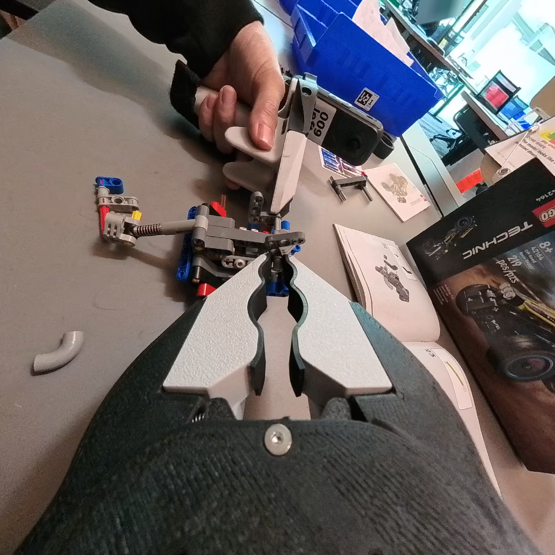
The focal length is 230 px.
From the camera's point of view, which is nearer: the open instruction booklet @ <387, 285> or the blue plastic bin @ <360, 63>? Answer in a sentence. That would be the open instruction booklet.
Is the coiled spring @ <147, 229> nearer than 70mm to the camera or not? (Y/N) N
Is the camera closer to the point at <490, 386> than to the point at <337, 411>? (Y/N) N
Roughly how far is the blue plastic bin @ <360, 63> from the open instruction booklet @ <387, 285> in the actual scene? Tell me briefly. roughly 420mm
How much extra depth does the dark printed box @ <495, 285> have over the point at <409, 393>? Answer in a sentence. It's 172mm farther away.
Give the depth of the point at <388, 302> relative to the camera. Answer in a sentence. I'd say 227mm.
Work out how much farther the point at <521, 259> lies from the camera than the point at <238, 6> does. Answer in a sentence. My estimate is 34mm.
